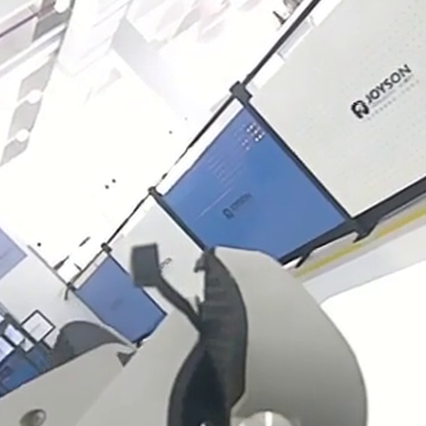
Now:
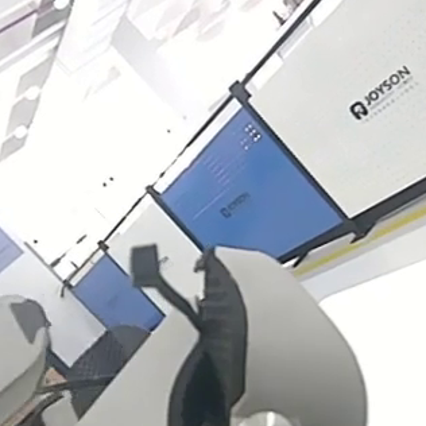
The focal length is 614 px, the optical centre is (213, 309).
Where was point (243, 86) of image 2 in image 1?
[244, 87]
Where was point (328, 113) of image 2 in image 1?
[329, 113]
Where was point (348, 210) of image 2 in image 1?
[350, 210]
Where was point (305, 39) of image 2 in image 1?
[305, 39]
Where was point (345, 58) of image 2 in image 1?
[346, 57]
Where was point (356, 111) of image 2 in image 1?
[357, 109]
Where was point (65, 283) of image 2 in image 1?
[68, 286]
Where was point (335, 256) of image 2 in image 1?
[337, 256]
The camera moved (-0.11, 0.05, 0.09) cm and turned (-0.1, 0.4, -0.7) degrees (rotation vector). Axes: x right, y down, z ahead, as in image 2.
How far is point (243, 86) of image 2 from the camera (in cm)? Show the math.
Same point in image 1: (244, 87)
Lens distortion: small
With the camera's turn undone = (244, 87) rotated by (0.1, -0.4, 0.7) degrees = (242, 86)
Parallax in x = 242 - 243 = -1 px, too small to triangulate
Depth ≈ 302.3 cm
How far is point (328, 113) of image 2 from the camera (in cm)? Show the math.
Same point in image 1: (329, 113)
Lens distortion: small
With the camera's turn undone = (329, 113) rotated by (0.1, -0.4, 0.7) degrees = (327, 113)
Parallax in x = 327 - 328 = -1 px, too small to triangulate
Depth ≈ 285.3 cm
